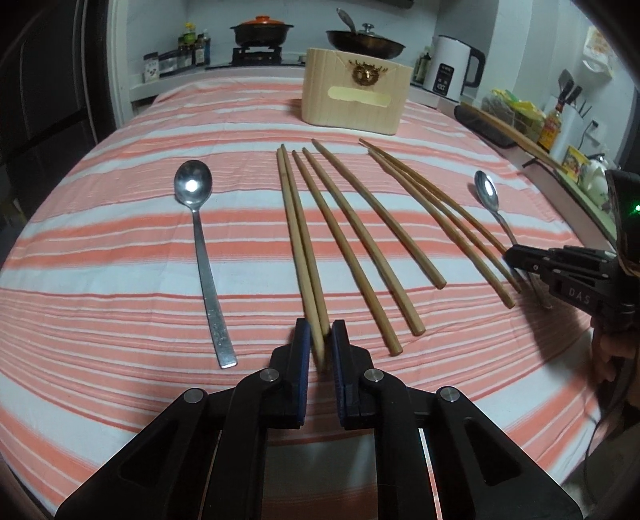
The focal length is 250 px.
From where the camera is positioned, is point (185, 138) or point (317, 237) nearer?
point (317, 237)

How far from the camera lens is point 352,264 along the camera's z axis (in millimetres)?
157

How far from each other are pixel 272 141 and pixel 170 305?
0.232m

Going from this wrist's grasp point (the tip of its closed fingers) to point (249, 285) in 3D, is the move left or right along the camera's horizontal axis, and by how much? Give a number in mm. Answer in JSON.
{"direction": "left", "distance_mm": 40}

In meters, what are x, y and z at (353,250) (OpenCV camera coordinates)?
(0.024, -0.010, 0.168)

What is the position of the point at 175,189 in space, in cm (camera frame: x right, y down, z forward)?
(-12.1, -6.4, 17.9)

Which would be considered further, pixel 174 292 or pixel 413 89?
pixel 413 89

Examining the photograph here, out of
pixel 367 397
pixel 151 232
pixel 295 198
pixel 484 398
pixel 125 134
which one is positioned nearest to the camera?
pixel 367 397

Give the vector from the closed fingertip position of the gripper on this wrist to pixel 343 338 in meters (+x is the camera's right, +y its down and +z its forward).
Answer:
(0.011, -0.003, -0.029)

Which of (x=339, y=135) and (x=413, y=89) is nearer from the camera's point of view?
(x=339, y=135)

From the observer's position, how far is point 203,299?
130 millimetres

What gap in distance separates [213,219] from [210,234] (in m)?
0.017

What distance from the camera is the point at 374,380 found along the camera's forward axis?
7.4cm

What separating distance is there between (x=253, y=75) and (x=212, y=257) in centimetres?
67.3

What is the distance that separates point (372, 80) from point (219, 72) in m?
0.521

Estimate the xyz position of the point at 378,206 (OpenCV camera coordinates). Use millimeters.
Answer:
(52, -49, 201)

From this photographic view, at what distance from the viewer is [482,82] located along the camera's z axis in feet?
1.999

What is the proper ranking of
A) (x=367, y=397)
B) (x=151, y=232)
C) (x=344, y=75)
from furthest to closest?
(x=344, y=75) > (x=151, y=232) > (x=367, y=397)

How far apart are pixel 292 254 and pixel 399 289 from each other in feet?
0.236

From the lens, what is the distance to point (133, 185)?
19.8 cm

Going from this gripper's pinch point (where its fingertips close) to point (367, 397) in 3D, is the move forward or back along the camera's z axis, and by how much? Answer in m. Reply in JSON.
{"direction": "back", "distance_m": 0.061}

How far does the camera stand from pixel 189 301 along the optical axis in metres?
0.128

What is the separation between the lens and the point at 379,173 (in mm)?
250

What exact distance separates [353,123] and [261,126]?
140mm

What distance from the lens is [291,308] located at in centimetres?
13.4

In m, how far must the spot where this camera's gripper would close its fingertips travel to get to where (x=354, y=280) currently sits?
0.040

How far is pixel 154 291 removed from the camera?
127 millimetres
